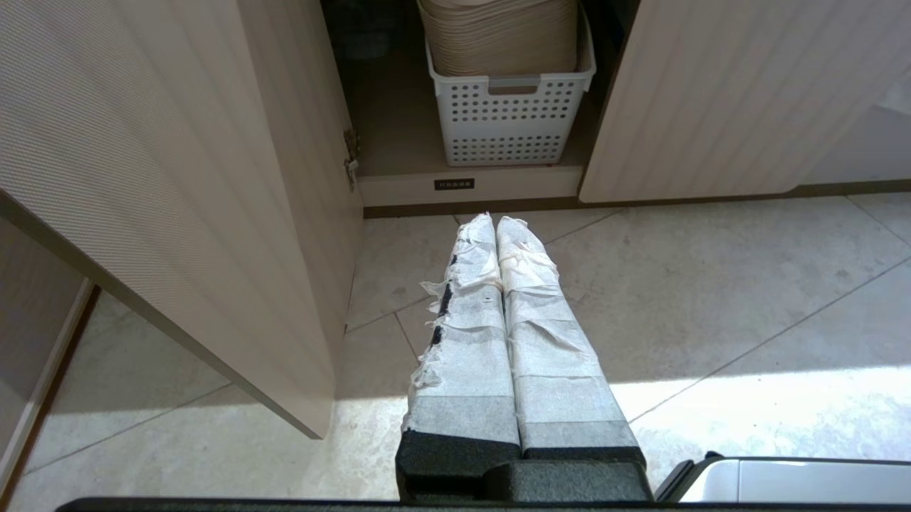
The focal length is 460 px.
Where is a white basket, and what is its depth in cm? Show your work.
Location: (504, 129)
Endpoints: (438, 111), (590, 81)
Size in pixels = √((590 - 438)² + (111 - 81)²) = 155 px
Physical size ≈ 24.6 cm
Distance from the camera = focal length × physical size / size in pixels = 460 × 24.6 / 155 = 73.0 cm
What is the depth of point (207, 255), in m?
0.334
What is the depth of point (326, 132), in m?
0.628
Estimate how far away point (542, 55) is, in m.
0.722
